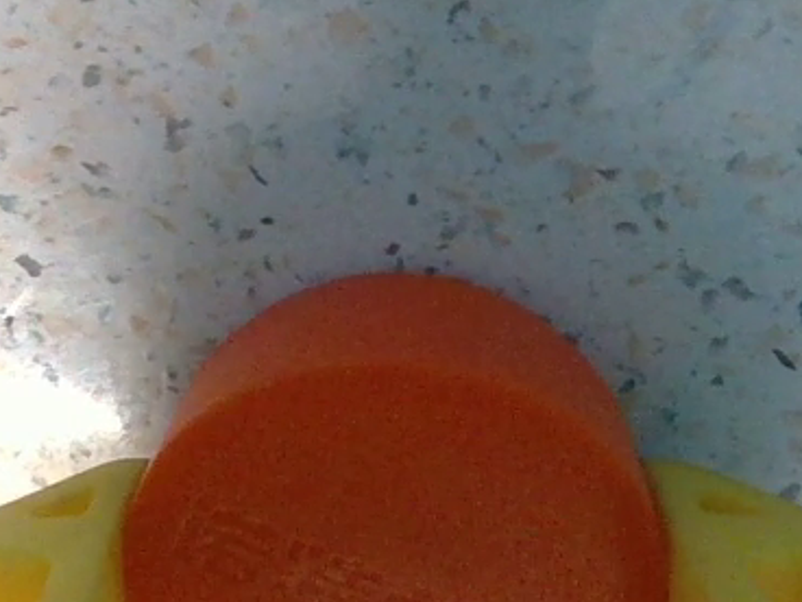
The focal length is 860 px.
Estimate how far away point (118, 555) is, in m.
0.075
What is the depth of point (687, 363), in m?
0.089
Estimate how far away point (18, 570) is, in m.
0.070
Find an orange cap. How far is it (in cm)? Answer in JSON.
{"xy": [393, 513], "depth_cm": 7.3}
